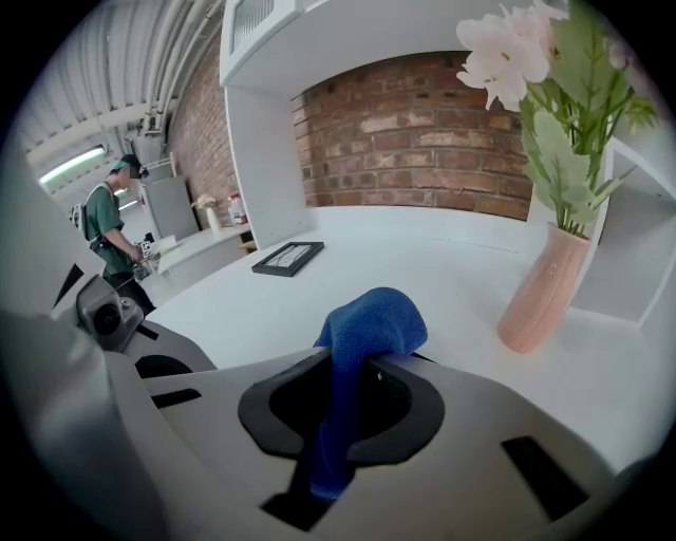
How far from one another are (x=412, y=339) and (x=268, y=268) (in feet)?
0.978

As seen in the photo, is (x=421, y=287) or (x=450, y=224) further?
(x=450, y=224)

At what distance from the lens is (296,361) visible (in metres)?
0.079

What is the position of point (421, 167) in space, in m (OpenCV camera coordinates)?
(0.220, -0.292, 0.390)

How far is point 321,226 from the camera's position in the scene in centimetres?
58.0

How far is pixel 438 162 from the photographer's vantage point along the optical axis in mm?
359

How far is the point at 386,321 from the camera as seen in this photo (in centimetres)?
10.0

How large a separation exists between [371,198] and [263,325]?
494 millimetres

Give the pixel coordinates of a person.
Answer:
(111,227)

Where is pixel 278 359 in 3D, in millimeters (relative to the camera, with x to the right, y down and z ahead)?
(-38, 51, 78)

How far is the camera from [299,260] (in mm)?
333

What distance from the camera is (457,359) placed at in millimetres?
126

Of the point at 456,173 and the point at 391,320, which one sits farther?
the point at 456,173

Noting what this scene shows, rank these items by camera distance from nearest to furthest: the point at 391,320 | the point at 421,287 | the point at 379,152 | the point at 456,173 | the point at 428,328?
1. the point at 391,320
2. the point at 428,328
3. the point at 421,287
4. the point at 456,173
5. the point at 379,152

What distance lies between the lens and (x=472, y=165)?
1.035 ft

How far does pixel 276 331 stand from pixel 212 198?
5.067ft

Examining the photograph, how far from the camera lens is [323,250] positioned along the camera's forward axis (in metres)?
0.396

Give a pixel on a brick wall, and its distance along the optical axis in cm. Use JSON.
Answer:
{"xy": [423, 149], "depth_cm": 36.2}

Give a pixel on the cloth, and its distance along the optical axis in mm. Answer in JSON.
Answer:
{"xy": [371, 328], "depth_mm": 96}

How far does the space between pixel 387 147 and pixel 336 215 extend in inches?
10.61
